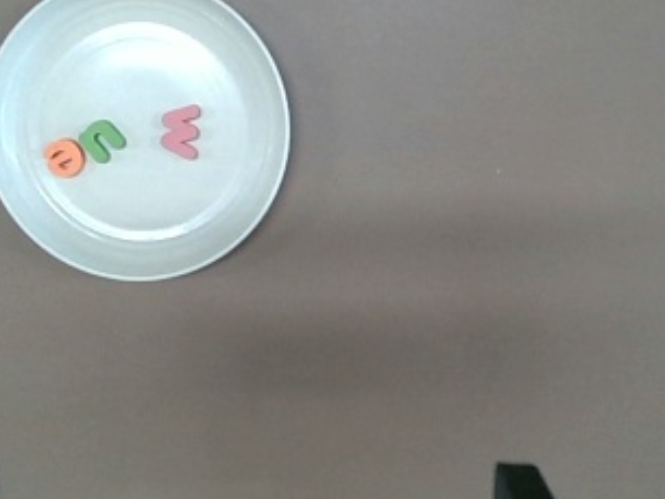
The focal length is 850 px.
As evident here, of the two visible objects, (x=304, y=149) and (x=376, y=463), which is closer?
(x=304, y=149)

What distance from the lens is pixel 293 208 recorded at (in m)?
0.57

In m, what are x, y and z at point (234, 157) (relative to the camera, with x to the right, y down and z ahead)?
(-0.066, -0.062, 0.558)

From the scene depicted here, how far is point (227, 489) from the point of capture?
2.020 feet

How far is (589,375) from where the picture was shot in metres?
0.60

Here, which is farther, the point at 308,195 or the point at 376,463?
the point at 376,463

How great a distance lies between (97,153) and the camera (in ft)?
1.82

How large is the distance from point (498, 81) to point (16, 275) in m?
0.35

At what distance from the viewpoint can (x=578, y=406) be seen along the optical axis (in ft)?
1.98

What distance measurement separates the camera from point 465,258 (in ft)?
1.90

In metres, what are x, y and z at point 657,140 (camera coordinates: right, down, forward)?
(0.216, -0.073, 0.563)

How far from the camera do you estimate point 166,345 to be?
1.941ft

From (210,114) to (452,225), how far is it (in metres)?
0.18

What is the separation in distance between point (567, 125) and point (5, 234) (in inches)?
15.28

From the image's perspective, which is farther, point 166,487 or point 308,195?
point 166,487

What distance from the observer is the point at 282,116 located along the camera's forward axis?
21.04 inches

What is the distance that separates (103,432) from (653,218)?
0.41 meters

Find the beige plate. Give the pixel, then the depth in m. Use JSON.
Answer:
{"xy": [140, 232], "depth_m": 0.568}
